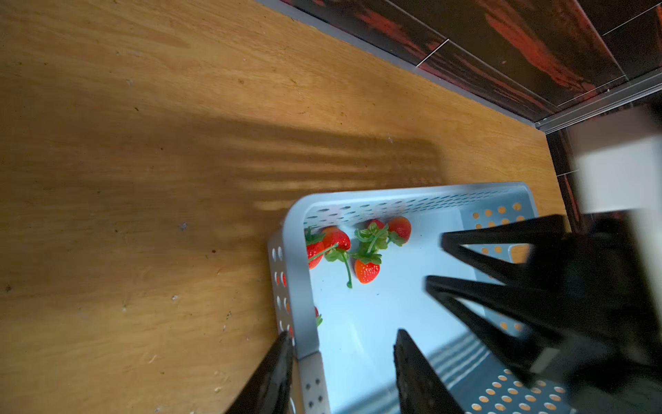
| farther of pixel (237,275) and pixel (266,75) | Pixel (266,75). |
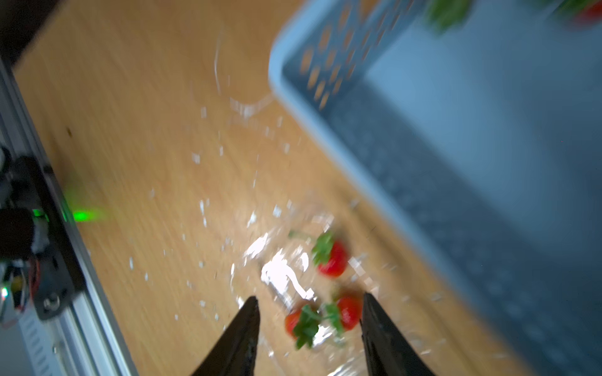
| farther of pixel (542,76) and pixel (98,303) | Pixel (98,303). |
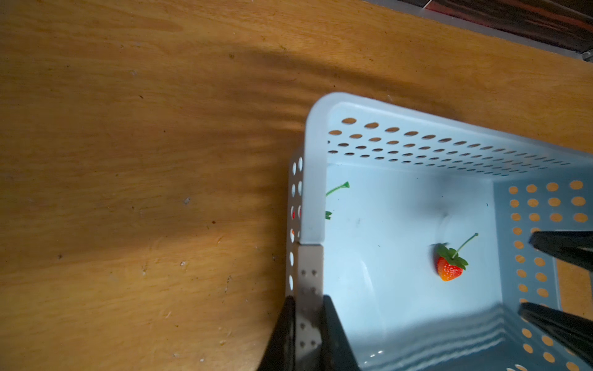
| farther of pixel (484,25) and pixel (314,35) | Pixel (484,25). |
